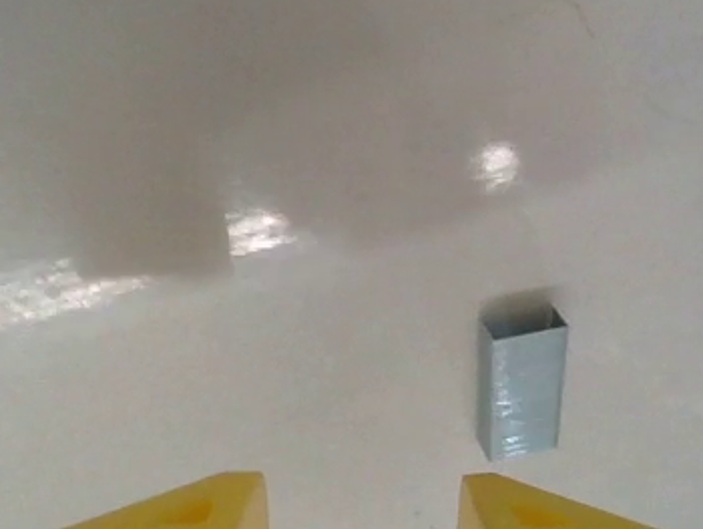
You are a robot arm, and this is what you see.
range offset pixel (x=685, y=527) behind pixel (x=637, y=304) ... 37 mm
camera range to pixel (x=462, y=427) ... 140 mm
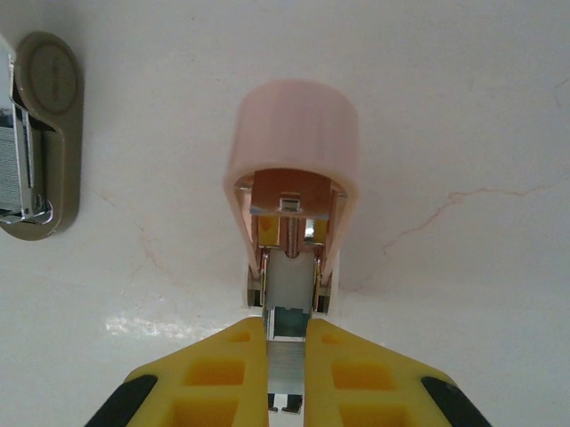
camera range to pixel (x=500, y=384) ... 124 mm
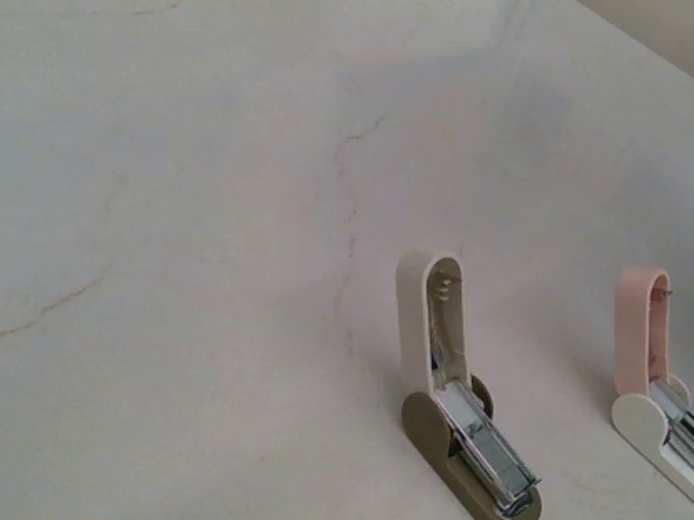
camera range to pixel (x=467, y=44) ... 571 mm
